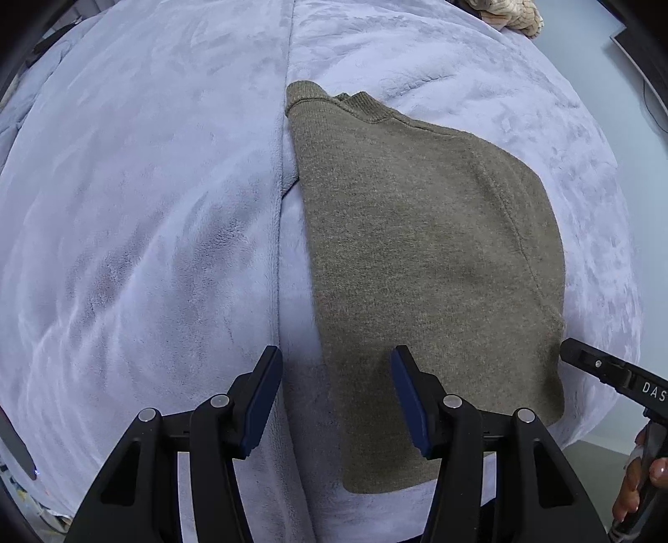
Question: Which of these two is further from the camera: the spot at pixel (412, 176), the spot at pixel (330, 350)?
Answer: The spot at pixel (412, 176)

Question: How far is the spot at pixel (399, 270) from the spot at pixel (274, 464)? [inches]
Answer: 6.1 in

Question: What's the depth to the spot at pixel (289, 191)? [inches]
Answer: 6.8 in

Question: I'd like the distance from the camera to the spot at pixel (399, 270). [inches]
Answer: 5.6 in

